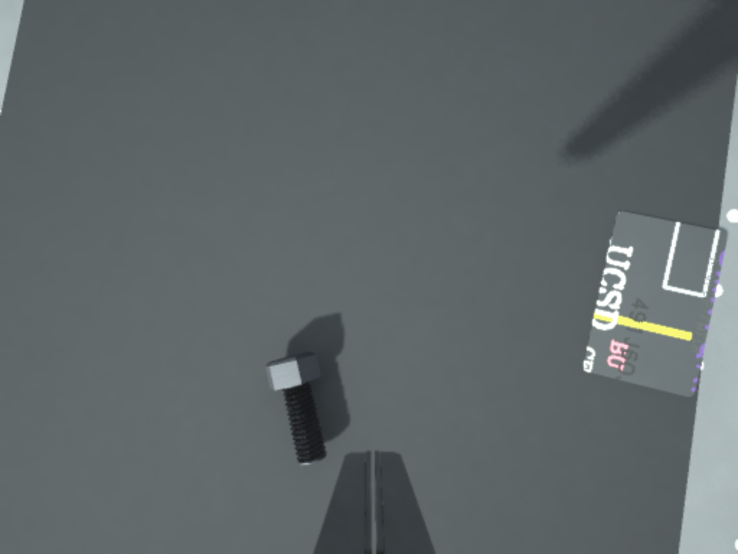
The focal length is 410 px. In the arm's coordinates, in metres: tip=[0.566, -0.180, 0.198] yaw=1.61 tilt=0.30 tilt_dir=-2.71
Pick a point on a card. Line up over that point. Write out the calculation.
Card: pixel (655, 303)
Where the gripper would land: (397, 376)
Error right in the image ~ 0.133 m
Error up in the image ~ 0.040 m
Image right, in the arm's axes = (cos(yaw), sin(yaw)) = (cos(1.61), sin(1.61)) = (-0.039, 0.999)
Image up, in the arm's axes = (-sin(yaw), cos(yaw)) = (-0.999, -0.039)
Move = error right * image right + error up * image up = 0.133 * (-0.039, 0.999) + 0.040 * (-0.999, -0.039) = (-0.045, 0.131) m
Goal = tip + move = (0.566, -0.180) + (-0.045, 0.131) = (0.521, -0.049) m
Distance to move = sqrt((-0.045)**2 + 0.131**2) = 0.139 m
Lined up to begin with (within 0.02 m)? 0.139 >= 0.02, so no
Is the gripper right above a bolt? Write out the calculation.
Bolt: pixel (300, 403)
Where the gripper would land: (397, 376)
Error right in the image ~ -0.050 m
Error up in the image ~ -0.012 m
Image right, in the arm's axes = (cos(yaw), sin(yaw)) = (cos(1.61), sin(1.61)) = (-0.039, 0.999)
Image up, in the arm's axes = (-sin(yaw), cos(yaw)) = (-0.999, -0.039)
Move = error right * image right + error up * image up = -0.050 * (-0.039, 0.999) + (-0.012) * (-0.999, -0.039) = (0.014, -0.049) m
Goal = tip + move = (0.566, -0.180) + (0.014, -0.049) = (0.580, -0.229) m
Distance to move = sqrt(0.014**2 + (-0.049)**2) = 0.051 m
Lined up (within 0.02 m)? 0.051 >= 0.02, so no
